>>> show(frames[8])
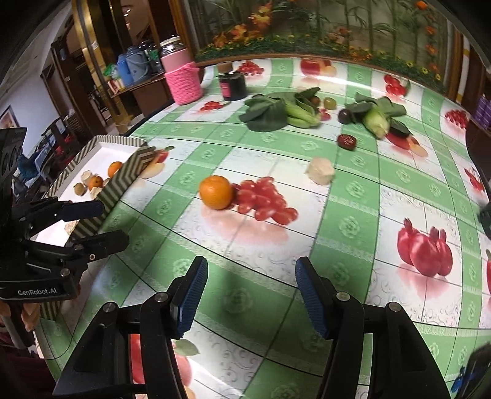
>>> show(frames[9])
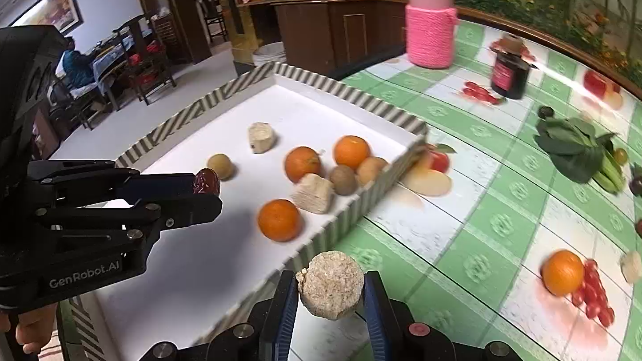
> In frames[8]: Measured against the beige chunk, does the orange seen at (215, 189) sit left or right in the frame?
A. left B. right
A
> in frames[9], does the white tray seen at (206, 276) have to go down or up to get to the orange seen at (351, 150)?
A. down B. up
B
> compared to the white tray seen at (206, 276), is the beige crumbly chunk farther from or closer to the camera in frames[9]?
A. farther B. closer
B
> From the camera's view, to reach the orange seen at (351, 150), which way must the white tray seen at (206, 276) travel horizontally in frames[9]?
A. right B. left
A
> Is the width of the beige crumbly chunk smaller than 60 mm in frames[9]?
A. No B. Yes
B
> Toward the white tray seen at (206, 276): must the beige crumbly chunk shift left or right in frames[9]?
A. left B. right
A
